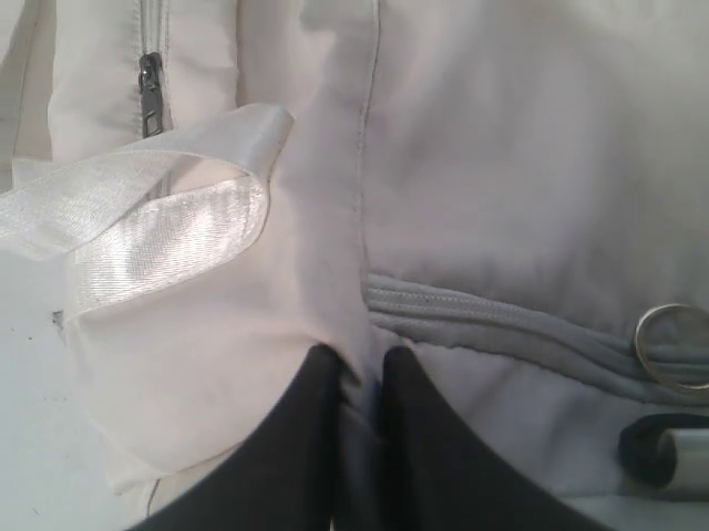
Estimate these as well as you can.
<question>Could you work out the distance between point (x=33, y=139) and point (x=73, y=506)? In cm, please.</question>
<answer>18.4 centimeters.</answer>
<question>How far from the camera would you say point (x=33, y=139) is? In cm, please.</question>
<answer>29.2 centimeters.</answer>
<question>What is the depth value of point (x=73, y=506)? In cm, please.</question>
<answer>24.9 centimeters.</answer>
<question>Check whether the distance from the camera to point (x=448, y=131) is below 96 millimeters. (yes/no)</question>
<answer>No.</answer>
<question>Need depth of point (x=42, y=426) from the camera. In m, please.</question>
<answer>0.257 meters.</answer>
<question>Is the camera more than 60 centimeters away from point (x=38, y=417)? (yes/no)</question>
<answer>No.</answer>
